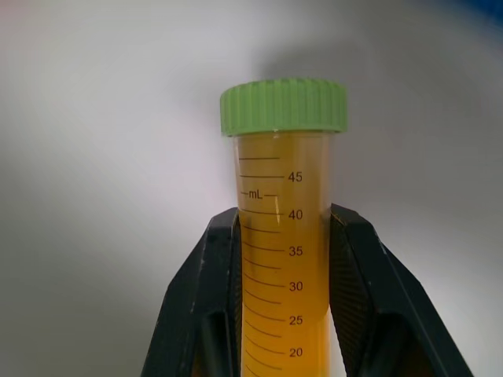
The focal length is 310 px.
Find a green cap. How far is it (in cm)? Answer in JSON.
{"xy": [284, 104], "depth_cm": 7.2}
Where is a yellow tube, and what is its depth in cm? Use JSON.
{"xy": [281, 166], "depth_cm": 7.7}
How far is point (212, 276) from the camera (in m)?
0.064
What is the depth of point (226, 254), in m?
0.070
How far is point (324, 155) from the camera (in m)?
0.081
